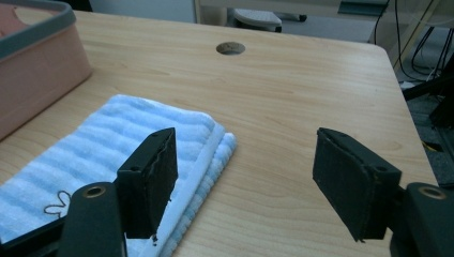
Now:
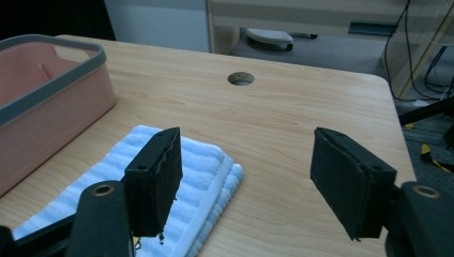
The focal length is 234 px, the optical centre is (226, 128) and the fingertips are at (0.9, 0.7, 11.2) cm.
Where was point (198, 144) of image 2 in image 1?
[184, 112]
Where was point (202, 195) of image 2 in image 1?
[190, 166]
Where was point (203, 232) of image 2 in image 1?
[192, 207]
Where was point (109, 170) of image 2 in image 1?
[81, 143]
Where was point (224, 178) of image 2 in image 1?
[215, 148]
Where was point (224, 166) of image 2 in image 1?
[214, 135]
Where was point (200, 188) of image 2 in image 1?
[188, 159]
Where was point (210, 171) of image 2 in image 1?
[198, 140]
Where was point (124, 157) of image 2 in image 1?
[99, 129]
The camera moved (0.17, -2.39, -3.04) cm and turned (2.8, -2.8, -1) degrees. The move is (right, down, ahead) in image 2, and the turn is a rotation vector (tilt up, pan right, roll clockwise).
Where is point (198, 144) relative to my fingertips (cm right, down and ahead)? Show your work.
Same point in image 1: (184, 112)
Lens distortion: small
Without the rotation = (184, 112) rotated by (-2.8, 2.8, 1) degrees = (196, 123)
Shift in y = 123 − 144 = -21 px
Pixels from centre = 123 − 128 = -5 px
Depth = (focal length × move down − pixels from centre × move ahead) ÷ shift = (234 × (-2.39) − (-5) × (-3.04)) ÷ (-21) = (-559.26 − 15.2) ÷ (-21) = -574.46 ÷ (-21) = 27.4 cm
Right of the camera = (x − centre x) × depth ÷ focal length = (198 − 226) × 27.4 ÷ 234 = -3.3 cm
Down from the camera = (y − centre y) × depth ÷ focal length = (144 − 128) × 27.4 ÷ 234 = 1.9 cm
From the fingertips = (right, down, depth) − fingertips = (-3.3, 1.9, 27.4) − (0.9, 0.7, 11.2) = (-4.2, 1.2, 16.2) cm
Between the fingers? no
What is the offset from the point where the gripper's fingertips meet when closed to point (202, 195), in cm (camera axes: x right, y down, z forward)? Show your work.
Same point in image 1: (190, 166)
Lens distortion: small
Without the rotation = (190, 166) rotated by (-2.8, 2.8, 1) degrees = (201, 177)
Shift in y = 177 − 195 = -18 px
Pixels from centre = 177 − 128 = 49 px
Depth = (focal length × move down − pixels from centre × move ahead) ÷ shift = (234 × (-2.39) − 49 × (-3.04)) ÷ (-18) = (-559.26 − (-148.96)) ÷ (-18) = -410.3 ÷ (-18) = 22.8 cm
Right of the camera = (x − centre x) × depth ÷ focal length = (202 − 226) × 22.8 ÷ 234 = -2.3 cm
Down from the camera = (y − centre y) × depth ÷ focal length = (195 − 128) × 22.8 ÷ 234 = 6.5 cm
From the fingertips = (right, down, depth) − fingertips = (-2.3, 6.5, 22.8) − (0.9, 0.7, 11.2) = (-3.2, 5.8, 11.6) cm
Between the fingers? no
